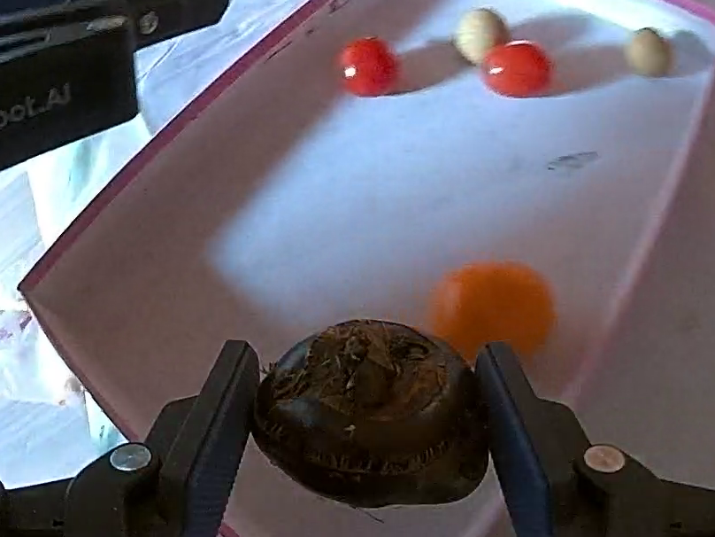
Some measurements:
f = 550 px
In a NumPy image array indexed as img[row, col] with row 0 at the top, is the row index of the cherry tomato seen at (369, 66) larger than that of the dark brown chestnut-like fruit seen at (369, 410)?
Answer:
no
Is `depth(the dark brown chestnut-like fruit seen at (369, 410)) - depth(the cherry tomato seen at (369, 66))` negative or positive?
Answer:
negative
